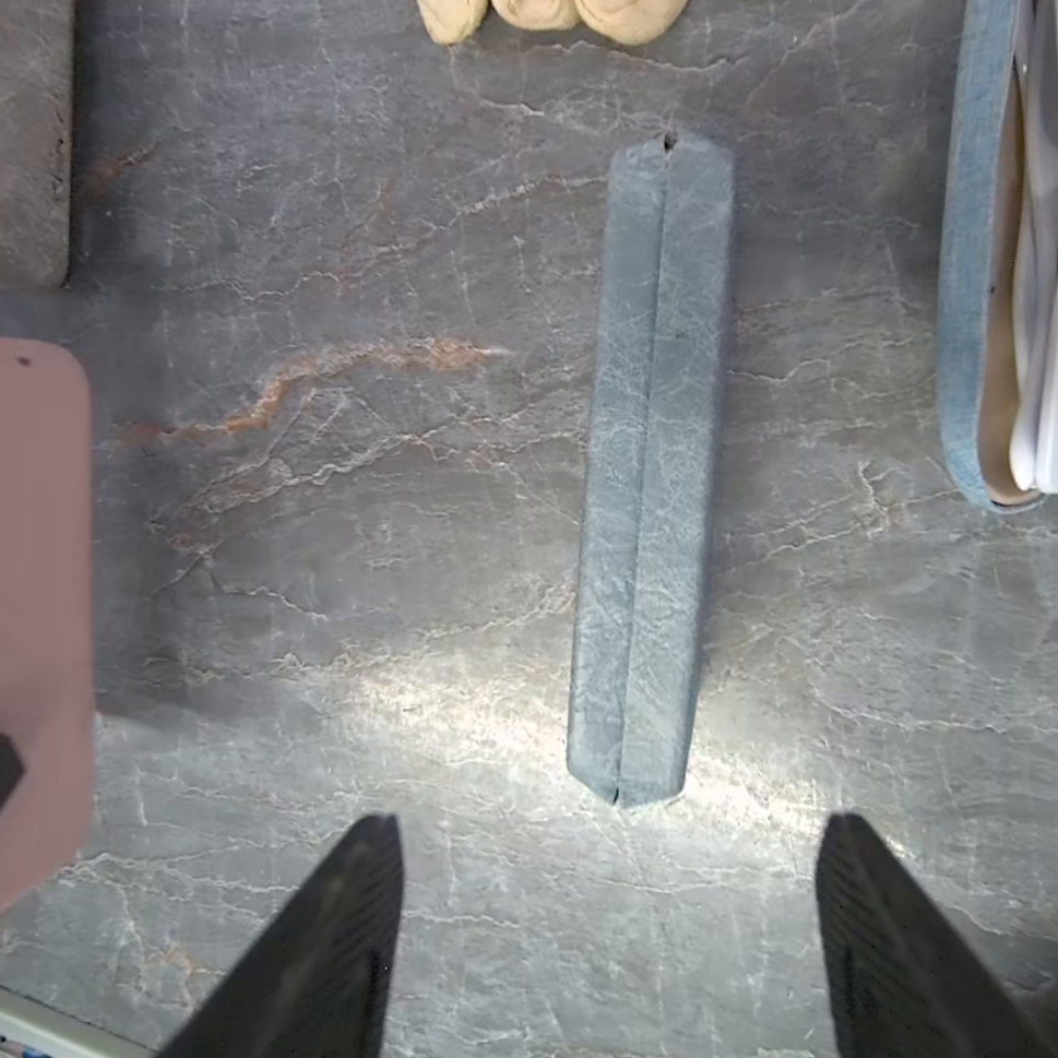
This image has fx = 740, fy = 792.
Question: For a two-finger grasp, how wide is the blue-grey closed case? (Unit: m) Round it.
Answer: 0.03

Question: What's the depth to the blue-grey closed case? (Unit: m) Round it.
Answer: 0.19

